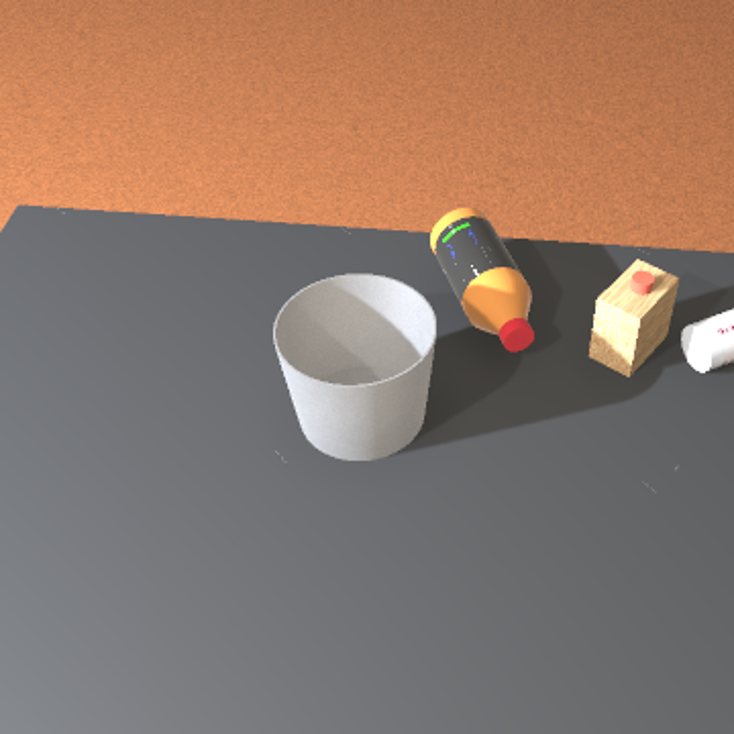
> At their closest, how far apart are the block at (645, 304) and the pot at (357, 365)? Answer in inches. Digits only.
6.2
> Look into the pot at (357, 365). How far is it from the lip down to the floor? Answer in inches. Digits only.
4.0
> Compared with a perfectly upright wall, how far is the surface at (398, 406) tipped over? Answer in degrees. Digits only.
6
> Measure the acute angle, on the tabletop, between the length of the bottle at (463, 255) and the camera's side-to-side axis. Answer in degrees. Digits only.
74
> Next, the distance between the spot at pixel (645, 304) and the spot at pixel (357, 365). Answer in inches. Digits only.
10.5
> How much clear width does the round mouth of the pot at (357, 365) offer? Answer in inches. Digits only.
5.1
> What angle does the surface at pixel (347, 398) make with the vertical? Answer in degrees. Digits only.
6
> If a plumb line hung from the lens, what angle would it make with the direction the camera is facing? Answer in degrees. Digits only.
44
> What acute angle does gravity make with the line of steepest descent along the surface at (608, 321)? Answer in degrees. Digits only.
0
